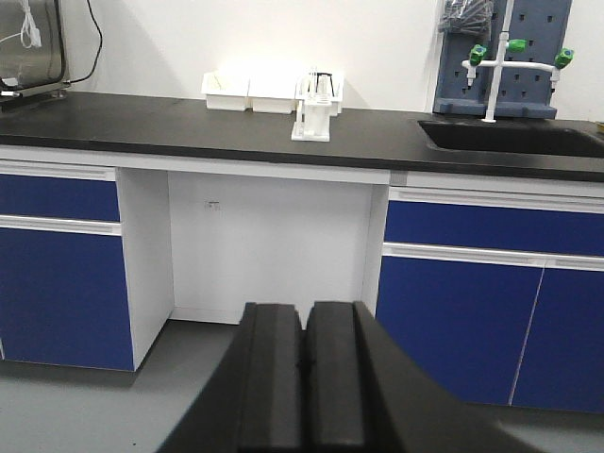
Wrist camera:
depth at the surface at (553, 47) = 159.5 centimetres
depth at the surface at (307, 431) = 7.4 centimetres
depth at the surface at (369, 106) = 174.0 centimetres
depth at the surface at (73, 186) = 116.3 centimetres
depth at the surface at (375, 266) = 124.5 centimetres
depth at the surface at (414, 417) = 6.9 centimetres
